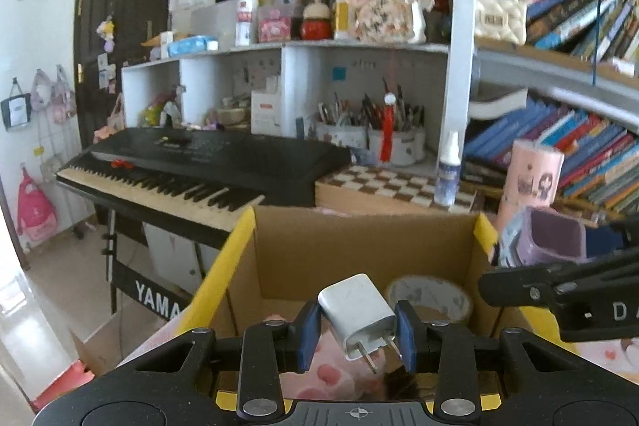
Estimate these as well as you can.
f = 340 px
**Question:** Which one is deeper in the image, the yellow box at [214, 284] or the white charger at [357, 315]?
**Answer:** the yellow box

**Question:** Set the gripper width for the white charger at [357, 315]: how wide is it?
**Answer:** 2.6 centimeters

